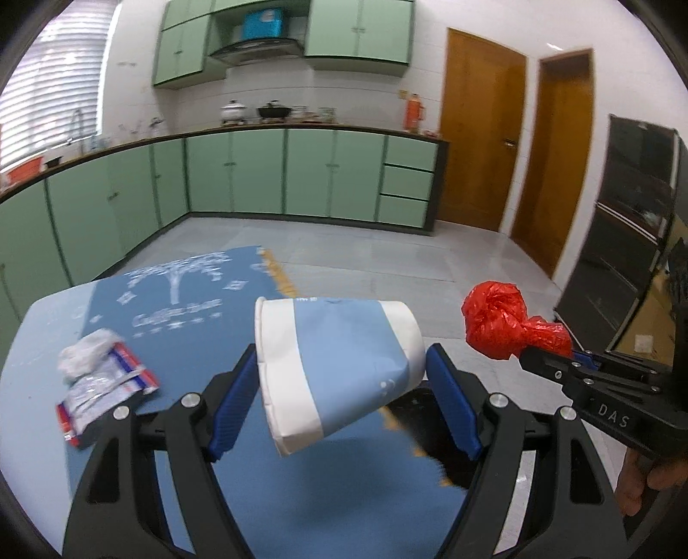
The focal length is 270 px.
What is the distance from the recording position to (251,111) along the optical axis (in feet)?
6.602

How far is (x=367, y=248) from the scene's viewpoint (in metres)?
1.733

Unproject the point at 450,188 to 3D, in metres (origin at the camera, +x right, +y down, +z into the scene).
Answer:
(1.010, -0.902, 2.316)

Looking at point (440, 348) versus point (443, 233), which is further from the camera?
point (443, 233)

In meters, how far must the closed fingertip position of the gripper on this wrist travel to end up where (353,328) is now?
0.019

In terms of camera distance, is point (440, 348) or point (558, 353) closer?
point (440, 348)

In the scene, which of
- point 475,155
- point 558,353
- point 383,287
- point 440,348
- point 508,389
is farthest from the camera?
point 475,155

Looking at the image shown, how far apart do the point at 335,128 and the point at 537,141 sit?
1.941 meters

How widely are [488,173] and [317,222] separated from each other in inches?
68.60

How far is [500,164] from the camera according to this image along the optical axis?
2114 millimetres

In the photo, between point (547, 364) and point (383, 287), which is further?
point (383, 287)

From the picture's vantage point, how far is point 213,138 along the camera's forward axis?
1.703 metres

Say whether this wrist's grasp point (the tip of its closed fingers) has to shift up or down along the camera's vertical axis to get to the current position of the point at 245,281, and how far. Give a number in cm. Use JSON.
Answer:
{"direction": "up", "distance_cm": 3.6}

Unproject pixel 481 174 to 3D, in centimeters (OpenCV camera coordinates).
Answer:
(132.6, -105.7, 220.0)

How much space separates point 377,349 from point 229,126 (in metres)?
2.384

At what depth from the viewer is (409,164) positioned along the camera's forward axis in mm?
1740

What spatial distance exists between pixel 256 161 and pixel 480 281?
1.809 metres

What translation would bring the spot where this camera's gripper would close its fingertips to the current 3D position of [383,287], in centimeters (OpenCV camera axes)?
(19.0, -0.9, 121.6)

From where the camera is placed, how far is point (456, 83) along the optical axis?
1.754m

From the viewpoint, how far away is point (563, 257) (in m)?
1.495

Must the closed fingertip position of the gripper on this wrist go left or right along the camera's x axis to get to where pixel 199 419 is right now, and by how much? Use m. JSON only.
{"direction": "left", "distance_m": 0.045}

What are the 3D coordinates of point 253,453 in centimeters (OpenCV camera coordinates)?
(-7.3, 13.6, 16.7)

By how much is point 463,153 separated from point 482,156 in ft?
0.694

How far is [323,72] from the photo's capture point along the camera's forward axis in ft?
5.965

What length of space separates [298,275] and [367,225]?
0.877 m

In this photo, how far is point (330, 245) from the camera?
1.717 m

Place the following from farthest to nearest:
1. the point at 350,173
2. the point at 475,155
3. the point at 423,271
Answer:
the point at 475,155 → the point at 350,173 → the point at 423,271
